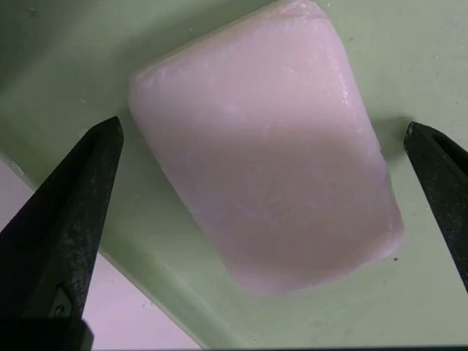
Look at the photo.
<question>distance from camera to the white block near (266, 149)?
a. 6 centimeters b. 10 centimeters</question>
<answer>b</answer>
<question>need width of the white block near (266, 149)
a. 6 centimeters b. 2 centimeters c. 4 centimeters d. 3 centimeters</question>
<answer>a</answer>
